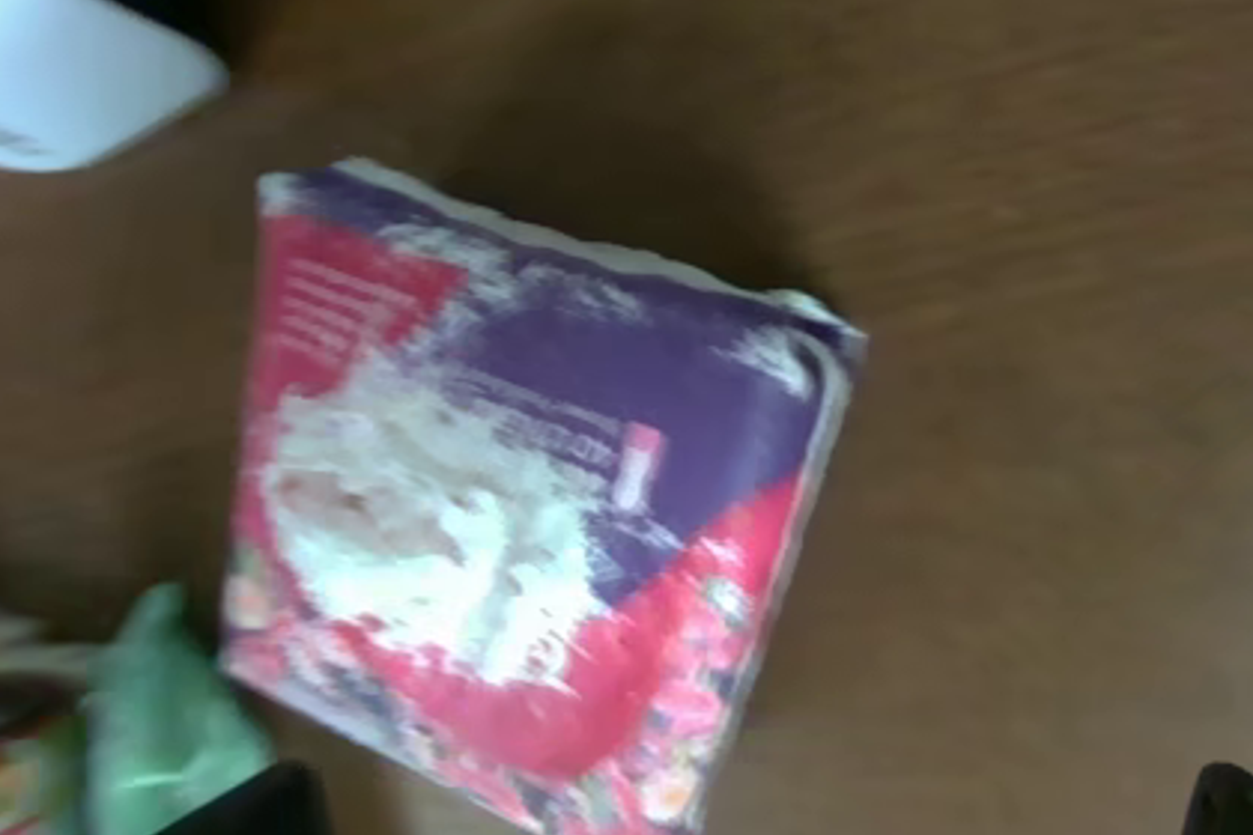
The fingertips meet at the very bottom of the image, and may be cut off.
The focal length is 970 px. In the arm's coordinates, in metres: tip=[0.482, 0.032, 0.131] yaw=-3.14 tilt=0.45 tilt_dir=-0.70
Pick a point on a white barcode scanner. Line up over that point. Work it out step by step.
White barcode scanner: pixel (1, 46)
Going straight down, the gripper lands at: (958, 537)
Error right in the image ≈ -0.227 m
Error up in the image ≈ 0.114 m
Image right, in the arm's axes = (cos(yaw), sin(yaw)) = (cos(-3.14), sin(-3.14)) = (-1.000, -0.002)
Image up, in the arm's axes = (-sin(yaw), cos(yaw)) = (0.002, -1.000)
Move = error right · image right + error up · image up = -0.227 · (-1.000, -0.002) + 0.114 · (0.002, -1.000) = (0.227, -0.114) m
New position = tip + move = (0.482, 0.032) + (0.227, -0.114) = (0.709, -0.082) m
Length of the move = √(0.227² + (-0.114)²) = 0.254 m
Lined up before the move (within 0.02 m)? 0.254 ≥ 0.02, so no
